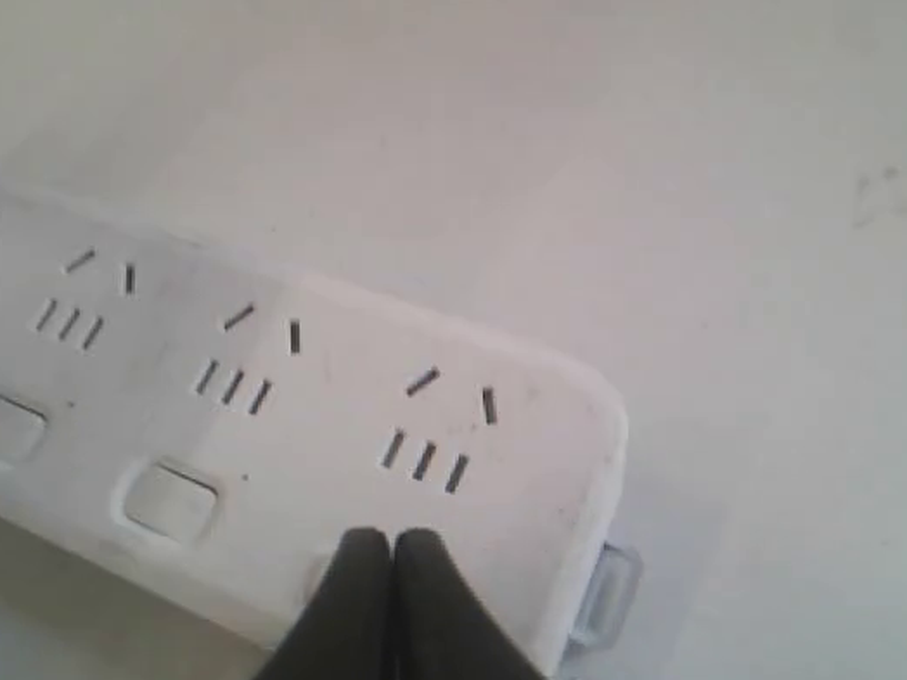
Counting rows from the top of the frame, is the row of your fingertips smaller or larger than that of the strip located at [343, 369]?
Larger.
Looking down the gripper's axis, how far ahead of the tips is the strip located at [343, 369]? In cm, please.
4.0cm.
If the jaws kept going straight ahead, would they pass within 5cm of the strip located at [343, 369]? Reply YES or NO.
YES
